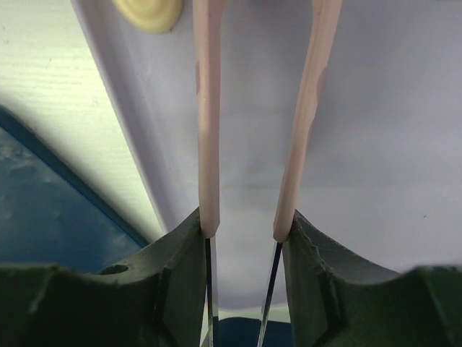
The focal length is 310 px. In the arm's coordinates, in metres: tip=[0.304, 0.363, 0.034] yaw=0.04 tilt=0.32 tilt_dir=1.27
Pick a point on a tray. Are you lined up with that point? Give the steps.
Tray: at (429, 182)
Where the gripper would land: (241, 182)
Offset right in the picture ≈ 0.109 m
Offset up in the picture ≈ -0.005 m
Picture right, in the arm's axes = (cos(yaw), sin(yaw)) = (cos(0.04), sin(0.04)) = (0.999, 0.040)
Picture up, in the arm's axes = (-sin(yaw), cos(yaw)) = (-0.040, 0.999)
Move = offset right * picture right + offset up * picture up = 0.109 * (0.999, 0.040) + (-0.005) * (-0.040, 0.999) = (0.109, -0.001) m
Target = tip + move = (0.304, 0.363) + (0.109, -0.001) = (0.413, 0.362) m
Distance to move = sqrt(0.109^2 + (-0.001)^2) = 0.109 m
Lined up (within 0.02 m)? 0.109 >= 0.02, so no
